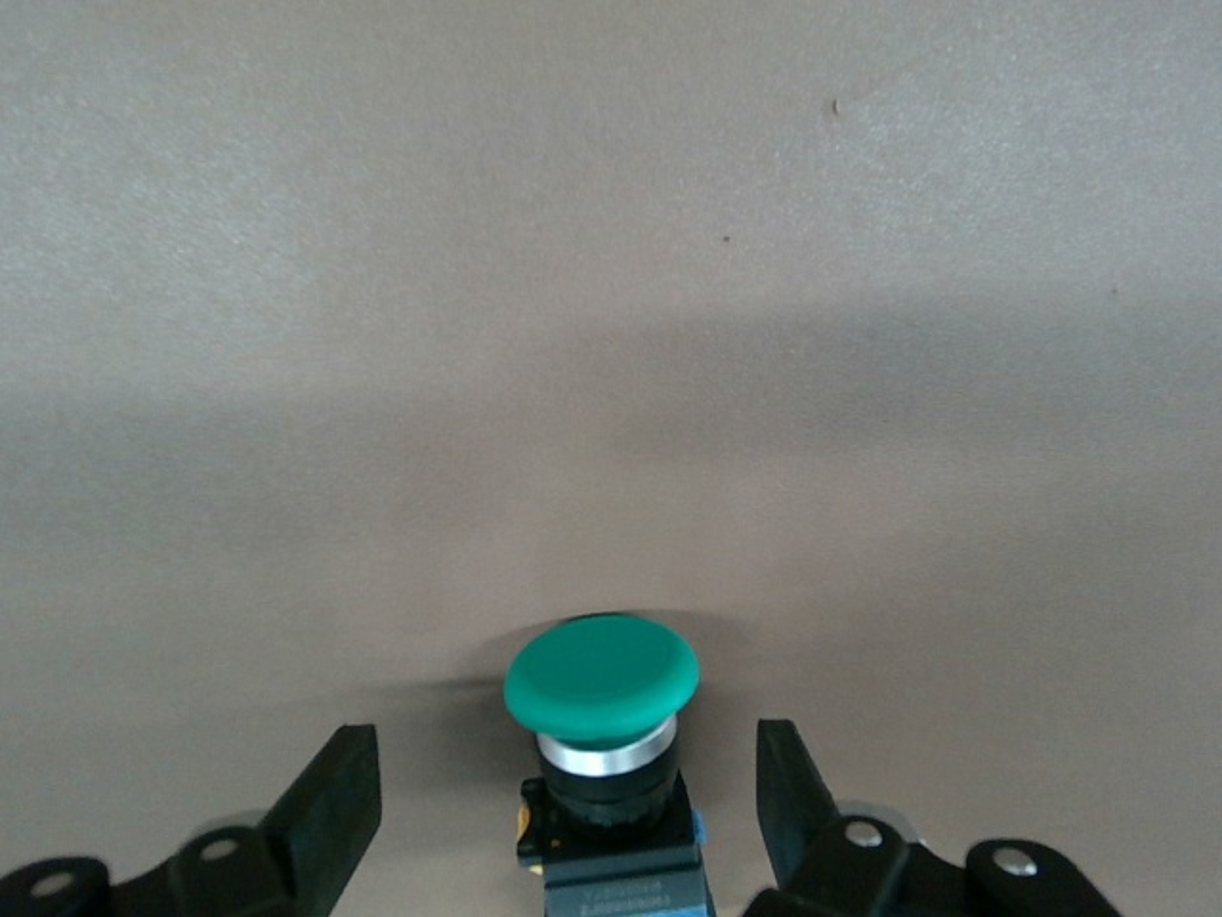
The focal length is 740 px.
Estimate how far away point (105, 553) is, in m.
0.15
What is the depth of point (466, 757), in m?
0.17
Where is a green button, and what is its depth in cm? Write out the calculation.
Position in the image: (596, 679)
Edge pixels: (506, 679), (697, 679)
Size in the image = 697 − 506 = 191 px
Real size ≈ 3.8 cm
Depth = focal length × real size / size in the image = 740 × 3.8 / 191 = 14.7 cm
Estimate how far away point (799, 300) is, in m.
0.15
